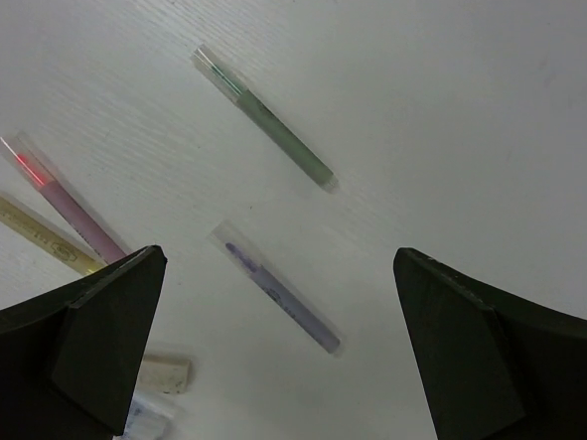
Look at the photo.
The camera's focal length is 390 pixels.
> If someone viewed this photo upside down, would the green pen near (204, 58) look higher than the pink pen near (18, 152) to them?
no
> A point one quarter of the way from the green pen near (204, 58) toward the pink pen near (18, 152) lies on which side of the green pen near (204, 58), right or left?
left
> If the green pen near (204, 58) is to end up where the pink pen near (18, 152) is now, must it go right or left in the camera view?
left
